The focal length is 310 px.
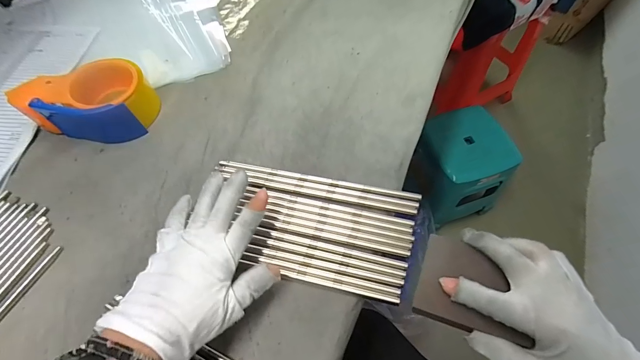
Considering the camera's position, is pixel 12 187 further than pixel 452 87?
No

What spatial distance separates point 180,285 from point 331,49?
370 millimetres

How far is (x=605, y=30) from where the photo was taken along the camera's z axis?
1.509 metres

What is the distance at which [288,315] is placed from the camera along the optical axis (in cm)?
27.8

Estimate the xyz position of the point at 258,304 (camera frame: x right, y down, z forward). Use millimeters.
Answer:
(-57, 114, 286)

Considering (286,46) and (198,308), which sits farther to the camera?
(286,46)

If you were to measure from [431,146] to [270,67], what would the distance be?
23.36 inches

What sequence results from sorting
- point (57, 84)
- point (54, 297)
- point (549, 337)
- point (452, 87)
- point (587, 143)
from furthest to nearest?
point (587, 143)
point (452, 87)
point (57, 84)
point (54, 297)
point (549, 337)

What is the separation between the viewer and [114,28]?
0.486 m

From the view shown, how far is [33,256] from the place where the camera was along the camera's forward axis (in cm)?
31.5

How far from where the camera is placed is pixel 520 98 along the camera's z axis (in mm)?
1722

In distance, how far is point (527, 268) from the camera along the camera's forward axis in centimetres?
23.6

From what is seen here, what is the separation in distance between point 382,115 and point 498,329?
255mm

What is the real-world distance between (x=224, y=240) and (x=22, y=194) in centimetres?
27.8

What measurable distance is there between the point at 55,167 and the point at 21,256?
10.9 cm

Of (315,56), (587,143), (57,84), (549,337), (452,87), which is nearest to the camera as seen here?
(549,337)

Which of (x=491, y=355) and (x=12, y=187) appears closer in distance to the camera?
(x=491, y=355)

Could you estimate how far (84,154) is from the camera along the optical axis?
0.380m

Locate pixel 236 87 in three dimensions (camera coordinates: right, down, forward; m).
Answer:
(-0.112, -0.125, 0.419)

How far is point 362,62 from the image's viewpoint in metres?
0.439

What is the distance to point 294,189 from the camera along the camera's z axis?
33.6cm

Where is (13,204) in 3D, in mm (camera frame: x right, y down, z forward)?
(-341, 27, 346)

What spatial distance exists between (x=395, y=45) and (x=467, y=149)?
1.836ft
